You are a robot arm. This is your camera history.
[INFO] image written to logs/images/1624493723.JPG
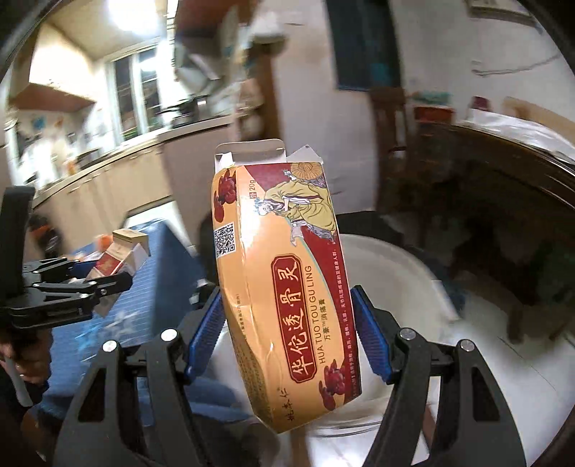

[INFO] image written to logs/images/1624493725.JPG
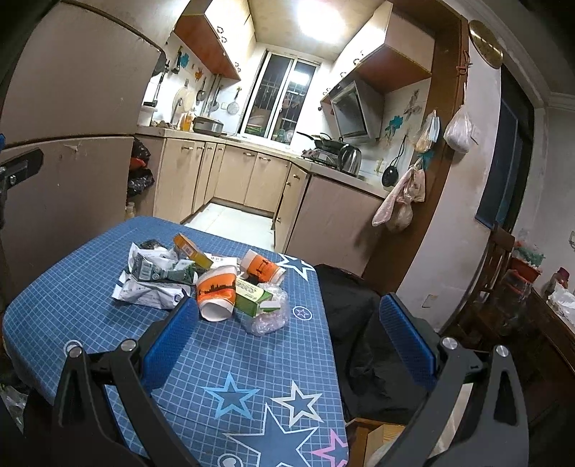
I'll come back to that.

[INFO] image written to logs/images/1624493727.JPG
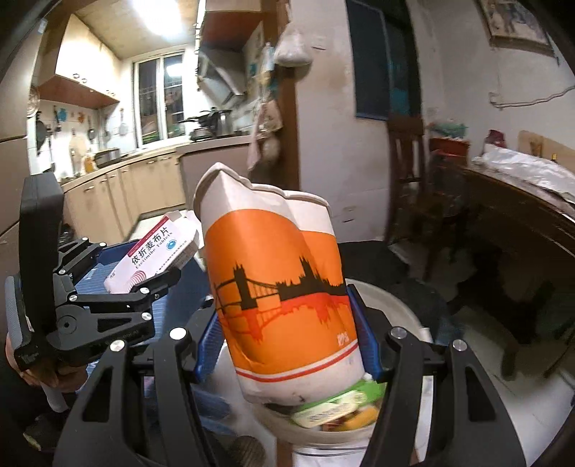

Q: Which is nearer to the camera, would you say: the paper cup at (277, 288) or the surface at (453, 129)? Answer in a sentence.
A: Between the surface at (453, 129) and the paper cup at (277, 288), the nearer to the camera turns out to be the paper cup at (277, 288).
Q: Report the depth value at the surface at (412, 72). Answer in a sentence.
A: The distance from the camera to the surface at (412, 72) is 47.8 in.
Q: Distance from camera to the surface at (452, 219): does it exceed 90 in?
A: no
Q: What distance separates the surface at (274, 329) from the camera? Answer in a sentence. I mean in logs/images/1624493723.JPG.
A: The surface at (274, 329) has a depth from the camera of 3.5 in.
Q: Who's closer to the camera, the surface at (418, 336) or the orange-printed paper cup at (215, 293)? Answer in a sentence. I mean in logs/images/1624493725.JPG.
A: Between the surface at (418, 336) and the orange-printed paper cup at (215, 293), the one closer to the camera is the surface at (418, 336).
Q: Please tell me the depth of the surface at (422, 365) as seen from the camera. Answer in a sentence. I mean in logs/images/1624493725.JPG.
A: By my estimate, the surface at (422, 365) is 2.5 in from the camera.
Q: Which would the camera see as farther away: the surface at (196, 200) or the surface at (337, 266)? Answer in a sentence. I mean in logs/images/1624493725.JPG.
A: Of the surface at (196, 200) and the surface at (337, 266), the camera is farther from the surface at (196, 200).
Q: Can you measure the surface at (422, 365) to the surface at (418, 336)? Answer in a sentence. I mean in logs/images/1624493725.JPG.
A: The real-world distance between the surface at (422, 365) and the surface at (418, 336) is approximately 0.5 in.
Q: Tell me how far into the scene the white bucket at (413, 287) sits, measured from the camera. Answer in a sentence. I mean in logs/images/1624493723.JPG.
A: In camera coordinates, the white bucket at (413, 287) has a depth of 9.6 in.
